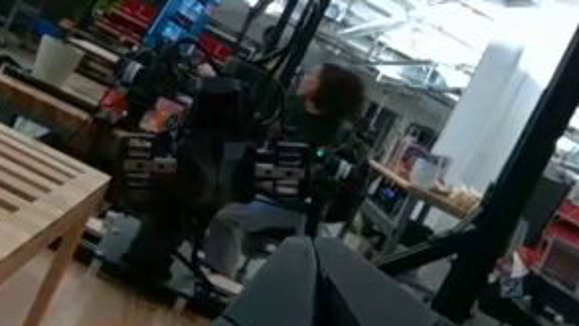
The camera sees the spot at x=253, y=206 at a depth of 62.9 centimeters.
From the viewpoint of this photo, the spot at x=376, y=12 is 500.3 centimeters away.
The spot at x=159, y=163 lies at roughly 62.0 centimeters from the camera.
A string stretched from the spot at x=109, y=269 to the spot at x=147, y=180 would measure 17.5 centimeters.
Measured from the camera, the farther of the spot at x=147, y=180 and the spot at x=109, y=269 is the spot at x=109, y=269.
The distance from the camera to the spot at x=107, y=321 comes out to 63.2 centimeters.
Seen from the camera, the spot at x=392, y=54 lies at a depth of 500.0 centimeters.
